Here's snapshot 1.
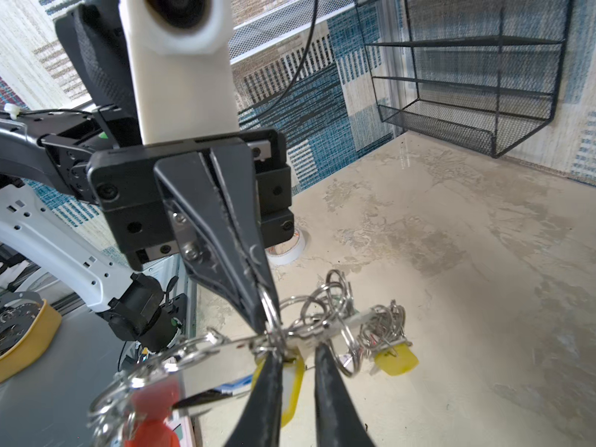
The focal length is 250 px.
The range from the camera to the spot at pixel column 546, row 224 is 0.38m.
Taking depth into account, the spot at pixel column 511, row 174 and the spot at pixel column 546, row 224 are 0.14m apart.
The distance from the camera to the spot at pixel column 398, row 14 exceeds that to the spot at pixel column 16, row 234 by 0.28m.
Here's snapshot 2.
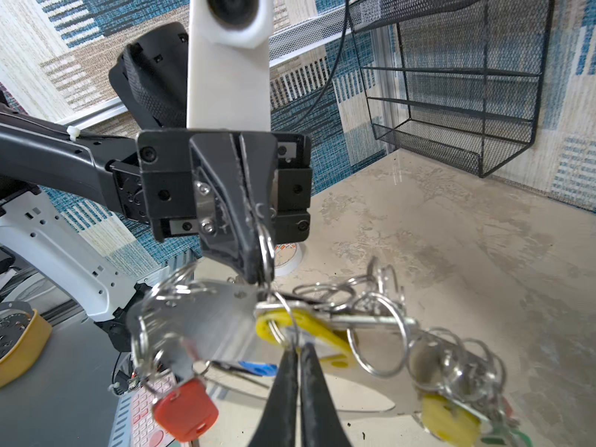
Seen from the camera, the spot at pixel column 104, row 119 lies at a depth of 0.55m.
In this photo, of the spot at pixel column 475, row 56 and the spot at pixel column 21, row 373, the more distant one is the spot at pixel column 21, row 373.
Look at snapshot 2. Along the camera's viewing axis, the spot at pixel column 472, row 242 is 0.44m out.
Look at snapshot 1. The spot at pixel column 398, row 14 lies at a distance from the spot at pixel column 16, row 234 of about 0.82m.
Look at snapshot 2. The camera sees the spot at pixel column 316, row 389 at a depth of 0.07m.
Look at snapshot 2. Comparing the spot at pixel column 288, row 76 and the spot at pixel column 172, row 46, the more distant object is the spot at pixel column 288, row 76.
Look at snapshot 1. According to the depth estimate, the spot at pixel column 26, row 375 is 0.58m from the camera.
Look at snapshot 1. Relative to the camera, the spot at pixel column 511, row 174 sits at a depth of 0.48m.
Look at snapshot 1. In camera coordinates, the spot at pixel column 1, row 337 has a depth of 0.64m.
